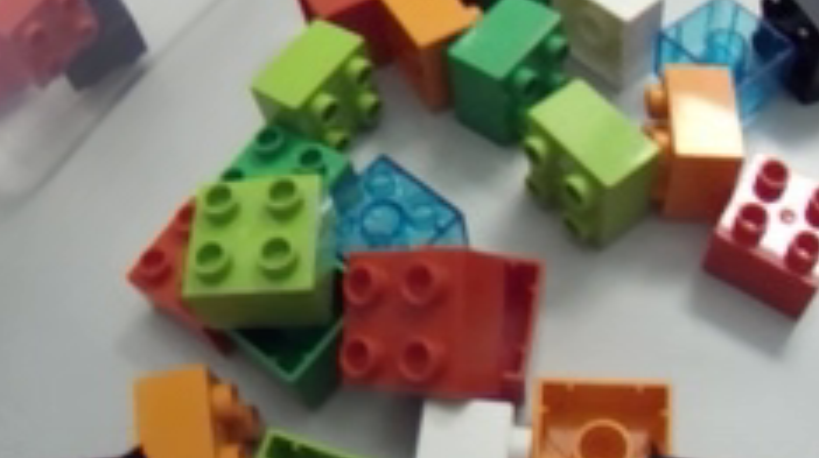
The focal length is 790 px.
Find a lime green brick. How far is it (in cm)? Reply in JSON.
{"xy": [593, 155], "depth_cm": 19.2}
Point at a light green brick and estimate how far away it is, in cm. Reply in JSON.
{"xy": [313, 85], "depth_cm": 21.8}
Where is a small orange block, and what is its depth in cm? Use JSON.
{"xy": [197, 421], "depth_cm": 17.5}
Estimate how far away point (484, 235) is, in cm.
22.2
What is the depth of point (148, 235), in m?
0.242
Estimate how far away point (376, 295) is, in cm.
17.3
